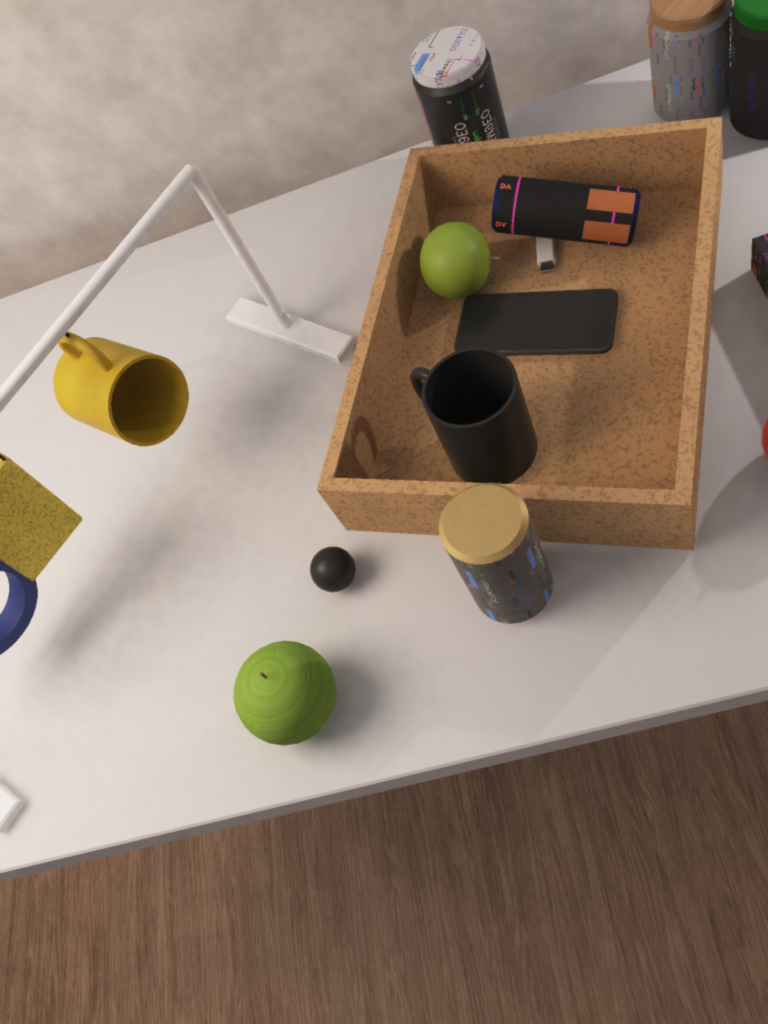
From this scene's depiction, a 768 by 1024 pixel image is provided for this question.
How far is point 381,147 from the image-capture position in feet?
3.708

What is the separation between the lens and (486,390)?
2.702 ft

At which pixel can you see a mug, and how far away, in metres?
[135,395], 0.878 metres

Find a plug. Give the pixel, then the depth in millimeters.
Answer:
(545, 254), 918 millimeters

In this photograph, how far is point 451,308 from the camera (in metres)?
0.933

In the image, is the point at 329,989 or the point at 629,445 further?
the point at 329,989

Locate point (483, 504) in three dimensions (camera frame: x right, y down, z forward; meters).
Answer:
(0.072, -0.005, 0.677)

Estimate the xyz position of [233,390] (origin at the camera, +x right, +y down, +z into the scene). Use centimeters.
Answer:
(-15.7, -12.7, 97.5)

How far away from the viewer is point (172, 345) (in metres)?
1.036

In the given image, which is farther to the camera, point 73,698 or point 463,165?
point 463,165

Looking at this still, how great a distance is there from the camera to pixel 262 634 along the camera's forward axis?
82.5 centimetres

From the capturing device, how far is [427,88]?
0.900 metres

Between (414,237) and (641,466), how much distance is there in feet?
1.120

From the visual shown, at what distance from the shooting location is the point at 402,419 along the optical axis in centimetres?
88.6

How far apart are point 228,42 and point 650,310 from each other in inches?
20.98

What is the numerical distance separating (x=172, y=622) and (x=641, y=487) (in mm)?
434

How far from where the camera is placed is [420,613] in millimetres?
787

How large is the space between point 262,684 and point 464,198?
564 mm

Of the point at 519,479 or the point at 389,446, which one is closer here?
the point at 519,479
